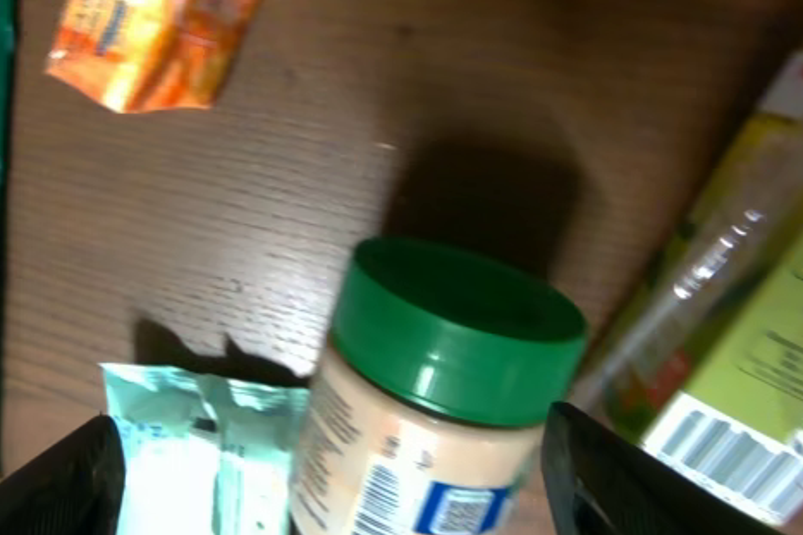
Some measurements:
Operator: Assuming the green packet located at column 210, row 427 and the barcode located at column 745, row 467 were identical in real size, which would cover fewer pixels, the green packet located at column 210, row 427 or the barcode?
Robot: the green packet
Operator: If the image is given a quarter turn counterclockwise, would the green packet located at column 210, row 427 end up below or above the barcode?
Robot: below
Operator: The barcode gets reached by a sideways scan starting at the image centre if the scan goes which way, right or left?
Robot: right
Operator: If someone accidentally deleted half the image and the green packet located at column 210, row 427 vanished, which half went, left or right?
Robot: left
